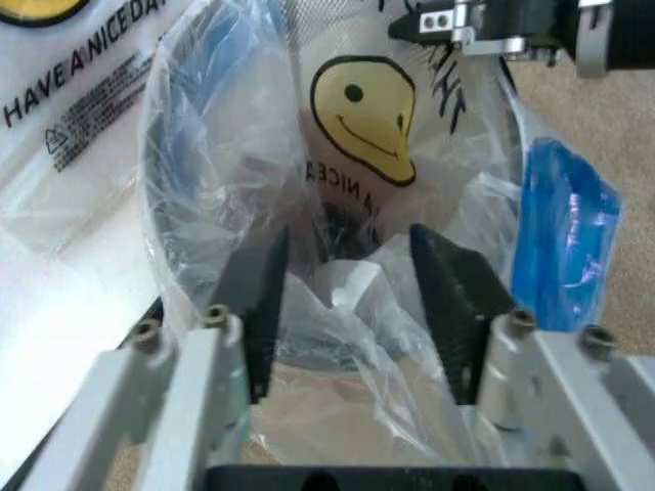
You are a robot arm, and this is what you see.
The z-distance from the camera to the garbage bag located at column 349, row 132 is 32 cm.
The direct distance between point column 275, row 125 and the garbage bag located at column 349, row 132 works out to 7 cm.
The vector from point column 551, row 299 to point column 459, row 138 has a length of 12 cm.
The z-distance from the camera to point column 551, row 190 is 16 cm.
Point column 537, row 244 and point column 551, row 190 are 2 cm apart.
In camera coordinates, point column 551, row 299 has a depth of 15 cm.
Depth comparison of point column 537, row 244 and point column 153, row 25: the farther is point column 153, row 25.
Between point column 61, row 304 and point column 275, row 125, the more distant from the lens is point column 61, row 304.
